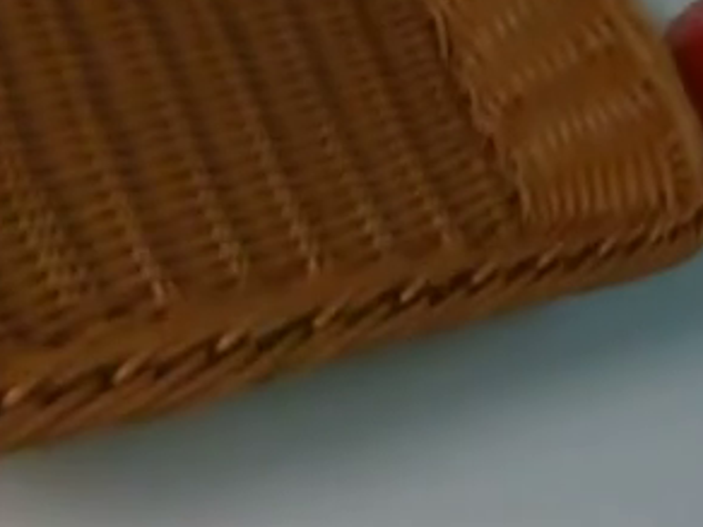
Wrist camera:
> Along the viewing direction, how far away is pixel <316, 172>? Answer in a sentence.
In this image, the depth of pixel <316, 172> is roughly 44.5cm.
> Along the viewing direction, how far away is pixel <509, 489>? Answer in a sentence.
In this image, the depth of pixel <509, 489> is roughly 42.8cm.
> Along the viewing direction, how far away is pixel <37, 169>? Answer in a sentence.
In this image, the depth of pixel <37, 169> is roughly 40.3cm.
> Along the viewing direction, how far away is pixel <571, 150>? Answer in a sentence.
In this image, the depth of pixel <571, 150> is roughly 46.7cm.
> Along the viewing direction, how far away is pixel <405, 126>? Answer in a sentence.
In this image, the depth of pixel <405, 126> is roughly 47.0cm.
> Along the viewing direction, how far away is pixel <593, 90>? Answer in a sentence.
In this image, the depth of pixel <593, 90> is roughly 46.1cm.
